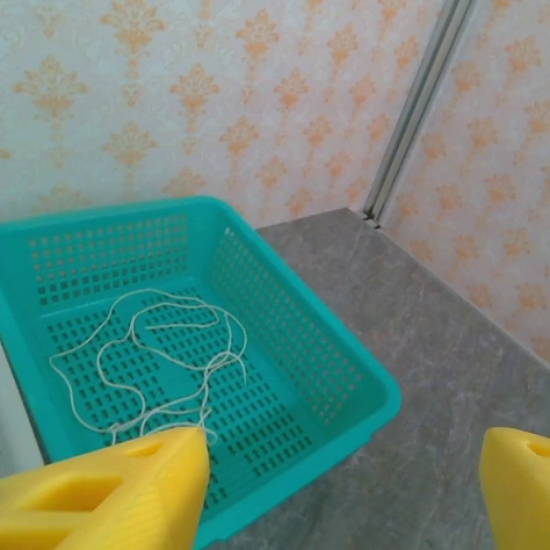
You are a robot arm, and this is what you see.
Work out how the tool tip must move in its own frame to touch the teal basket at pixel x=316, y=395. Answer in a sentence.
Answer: In the end effector's frame, the offset from the fingertips to the teal basket at pixel x=316, y=395 is 2.8 cm left, 24.2 cm down and 30.4 cm forward.
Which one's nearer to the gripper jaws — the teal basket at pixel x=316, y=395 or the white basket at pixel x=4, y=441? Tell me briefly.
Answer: The white basket.
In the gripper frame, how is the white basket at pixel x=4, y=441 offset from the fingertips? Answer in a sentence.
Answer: Shift 22.1 cm left, 15.1 cm down and 14.6 cm forward.
